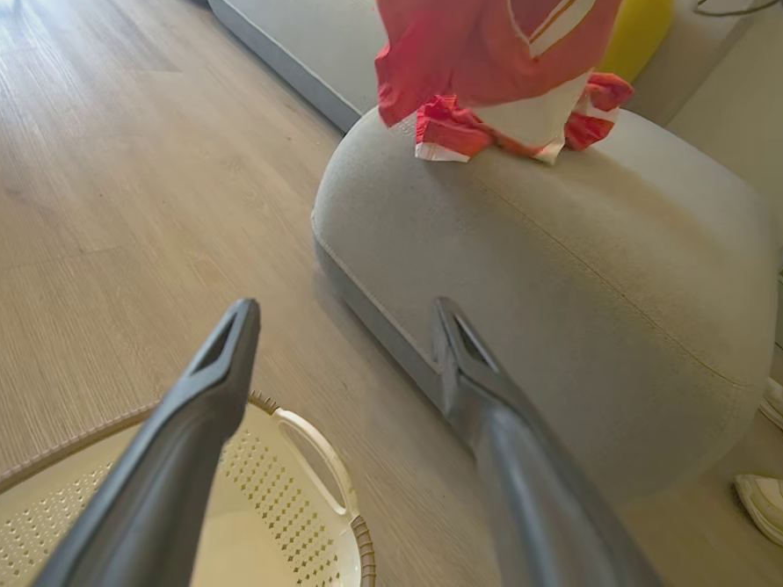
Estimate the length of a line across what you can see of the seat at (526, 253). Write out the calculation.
Physical span ≈ 53.3 cm
Endpoints: (337, 146), (762, 386)
Span in the image = sqrt((762 - 337)^2 + (386 - 146)^2) = 488 px
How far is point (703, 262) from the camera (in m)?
0.44
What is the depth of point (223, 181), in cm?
86.7
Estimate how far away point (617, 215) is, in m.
0.46
